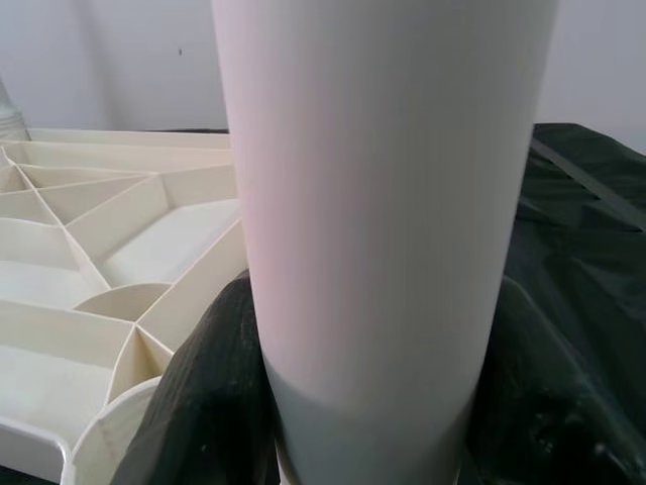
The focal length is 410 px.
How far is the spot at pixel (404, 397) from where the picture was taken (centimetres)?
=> 5.5
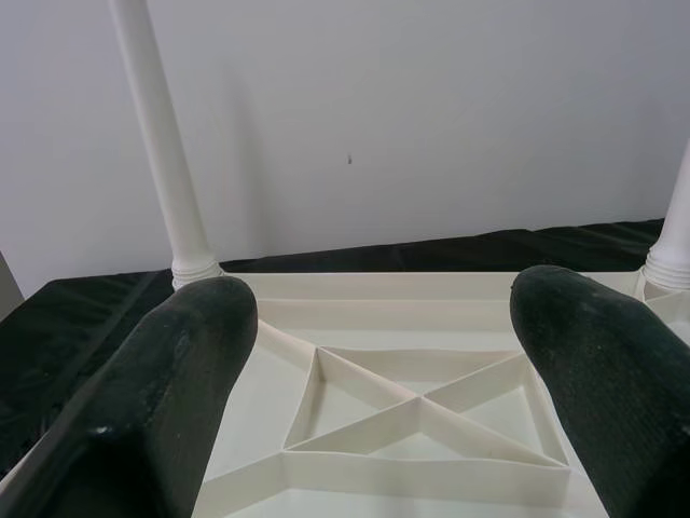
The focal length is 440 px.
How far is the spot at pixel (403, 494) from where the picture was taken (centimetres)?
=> 23.7
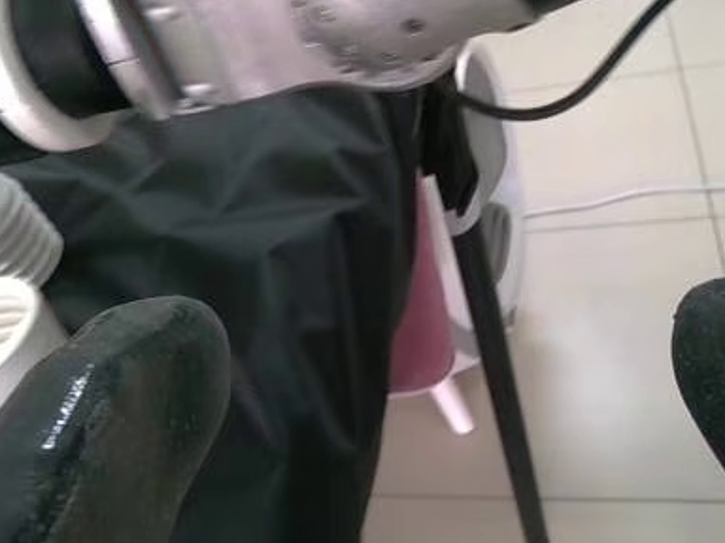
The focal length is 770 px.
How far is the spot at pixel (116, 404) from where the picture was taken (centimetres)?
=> 7.2
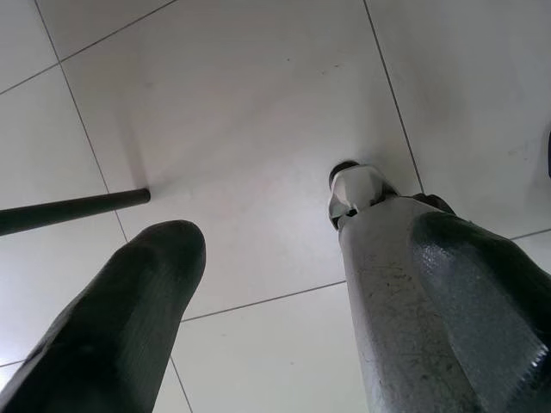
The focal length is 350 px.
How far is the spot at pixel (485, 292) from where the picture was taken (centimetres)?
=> 6.9
